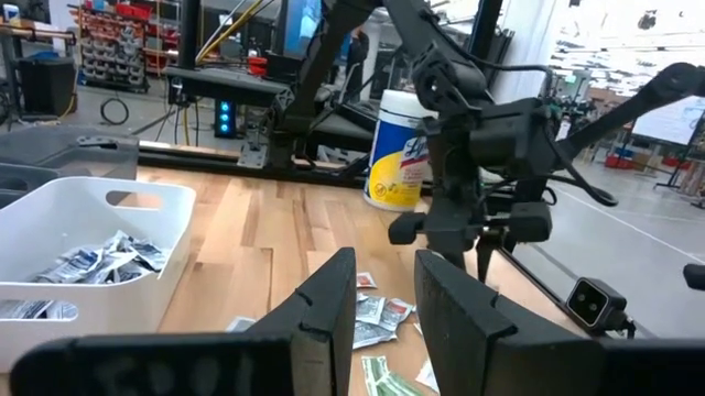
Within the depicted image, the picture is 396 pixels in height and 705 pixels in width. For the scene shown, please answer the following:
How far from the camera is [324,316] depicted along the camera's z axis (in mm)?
66

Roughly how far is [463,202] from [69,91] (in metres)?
3.72

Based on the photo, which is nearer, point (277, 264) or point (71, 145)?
point (277, 264)

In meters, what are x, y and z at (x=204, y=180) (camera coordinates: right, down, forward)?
(-0.262, -0.036, 0.618)

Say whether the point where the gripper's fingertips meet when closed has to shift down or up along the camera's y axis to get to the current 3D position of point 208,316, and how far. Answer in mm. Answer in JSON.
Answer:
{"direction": "down", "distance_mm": 86}

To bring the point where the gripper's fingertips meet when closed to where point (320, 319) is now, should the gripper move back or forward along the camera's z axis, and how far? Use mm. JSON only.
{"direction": "back", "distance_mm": 46}

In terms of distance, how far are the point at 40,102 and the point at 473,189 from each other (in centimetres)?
361.1

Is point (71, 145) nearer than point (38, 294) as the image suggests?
No

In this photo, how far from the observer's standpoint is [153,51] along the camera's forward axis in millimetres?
3590

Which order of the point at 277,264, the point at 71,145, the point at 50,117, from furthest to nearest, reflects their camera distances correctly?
the point at 50,117
the point at 71,145
the point at 277,264

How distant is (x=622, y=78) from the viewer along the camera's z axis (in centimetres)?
349.2

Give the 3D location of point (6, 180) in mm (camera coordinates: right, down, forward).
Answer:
(-368, -22, 372)

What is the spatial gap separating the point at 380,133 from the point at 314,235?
0.737 feet

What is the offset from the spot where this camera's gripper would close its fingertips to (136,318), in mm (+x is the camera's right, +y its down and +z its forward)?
(-166, 64, 141)

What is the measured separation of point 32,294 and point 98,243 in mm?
168

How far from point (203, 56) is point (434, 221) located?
0.95m

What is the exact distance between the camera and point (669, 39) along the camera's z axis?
3.27 metres

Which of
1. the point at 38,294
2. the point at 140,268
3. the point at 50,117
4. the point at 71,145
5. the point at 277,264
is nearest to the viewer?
the point at 38,294

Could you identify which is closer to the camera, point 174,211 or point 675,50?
point 174,211

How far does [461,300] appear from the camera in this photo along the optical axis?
7.3cm

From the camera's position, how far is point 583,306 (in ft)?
1.32

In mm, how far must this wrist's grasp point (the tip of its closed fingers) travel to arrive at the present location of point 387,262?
370

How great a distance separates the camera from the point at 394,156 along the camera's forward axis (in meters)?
0.61

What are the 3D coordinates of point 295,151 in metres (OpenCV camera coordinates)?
(-0.120, -0.101, 0.720)

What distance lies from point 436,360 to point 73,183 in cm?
41.9

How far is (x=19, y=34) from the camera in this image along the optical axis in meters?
2.97

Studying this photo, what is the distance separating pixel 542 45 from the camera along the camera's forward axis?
355.3cm
